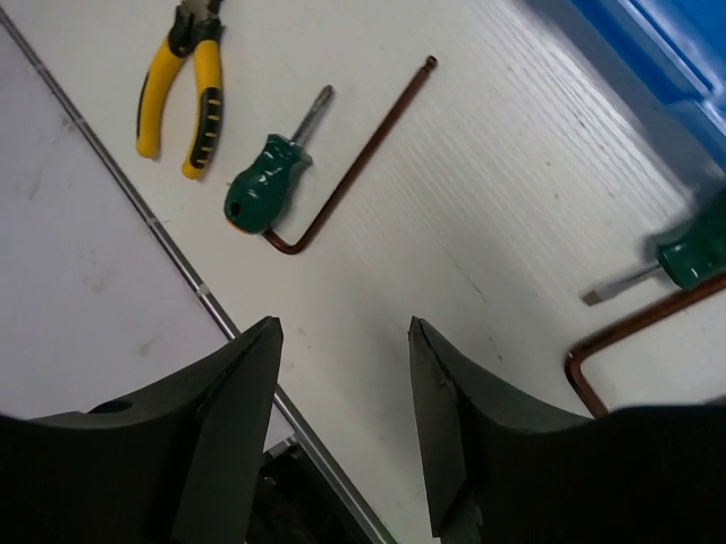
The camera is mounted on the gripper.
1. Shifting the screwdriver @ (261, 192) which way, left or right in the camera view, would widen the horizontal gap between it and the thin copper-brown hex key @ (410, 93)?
left
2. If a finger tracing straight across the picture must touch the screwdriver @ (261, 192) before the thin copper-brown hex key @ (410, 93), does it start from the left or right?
left
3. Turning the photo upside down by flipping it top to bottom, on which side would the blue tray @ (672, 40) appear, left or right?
right
